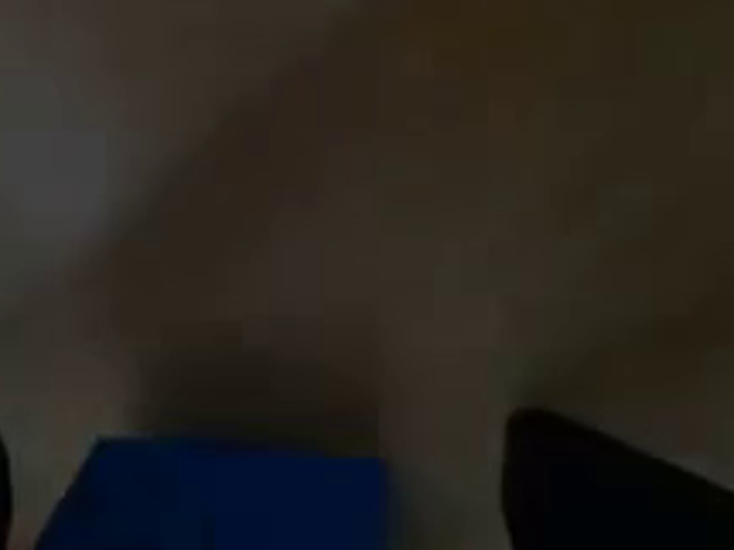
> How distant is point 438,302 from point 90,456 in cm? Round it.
That's roughly 4 centimeters.
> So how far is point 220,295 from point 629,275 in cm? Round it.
The distance is about 4 centimeters.
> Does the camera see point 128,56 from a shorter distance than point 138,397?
Yes
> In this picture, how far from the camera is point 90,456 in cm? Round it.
Point 90,456 sits about 12 centimeters away.
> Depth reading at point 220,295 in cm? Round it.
It's roughly 11 centimeters from the lens.
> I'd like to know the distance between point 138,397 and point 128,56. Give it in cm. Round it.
It comes to 4 centimeters.
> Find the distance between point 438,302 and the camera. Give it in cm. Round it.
11 centimeters.
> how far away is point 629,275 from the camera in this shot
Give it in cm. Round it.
About 10 centimeters from the camera.
